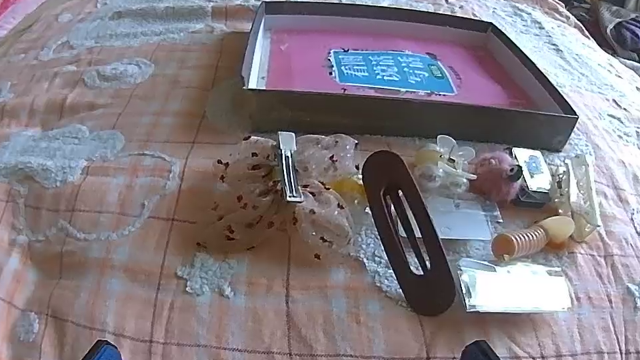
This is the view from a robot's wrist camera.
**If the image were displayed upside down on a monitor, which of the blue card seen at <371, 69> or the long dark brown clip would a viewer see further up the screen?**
The long dark brown clip.

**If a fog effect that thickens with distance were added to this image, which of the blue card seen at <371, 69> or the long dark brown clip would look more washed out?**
The blue card.

